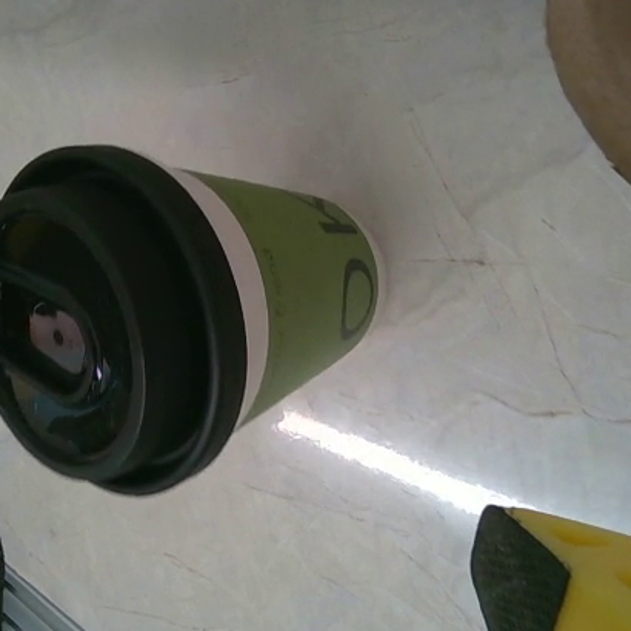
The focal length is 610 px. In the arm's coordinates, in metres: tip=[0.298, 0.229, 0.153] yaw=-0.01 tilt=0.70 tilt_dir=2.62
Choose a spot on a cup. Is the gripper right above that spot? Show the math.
Cup: at (143, 340)
Spot straight below the gripper: (482, 366)
Error right in the picture ≈ -0.035 m
Error up in the picture ≈ 0.026 m
Picture right, in the arm's axes = (cos(yaw), sin(yaw)) = (cos(-0.01), sin(-0.01)) = (1.000, -0.010)
Picture up, in the arm's axes = (-sin(yaw), cos(yaw)) = (0.010, 1.000)
Move = error right · picture right + error up · picture up = -0.035 · (1.000, -0.010) + 0.026 · (0.010, 1.000) = (-0.035, 0.026) m
Target = tip + move = (0.298, 0.229) + (-0.035, 0.026) = (0.263, 0.255) m
Length of the move = √((-0.035)² + 0.026²) = 0.044 m
Lined up (within 0.02 m)? 0.044 ≥ 0.02, so no
